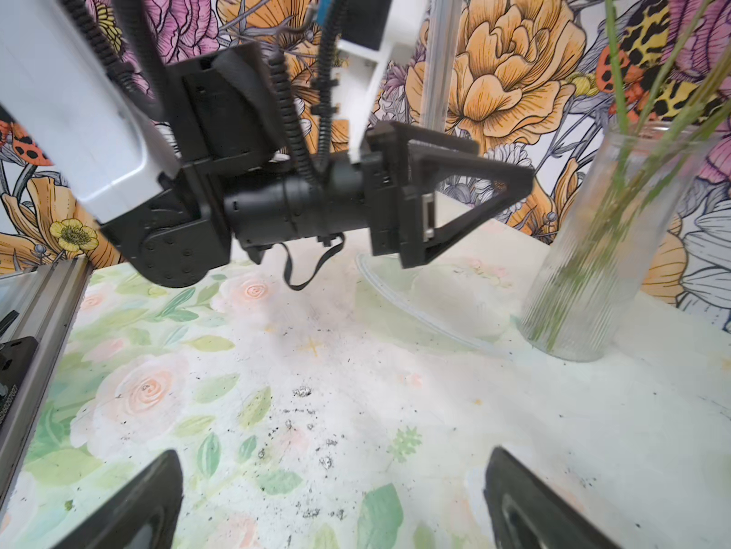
measured fingertip distance to the vase (centimeters): 31
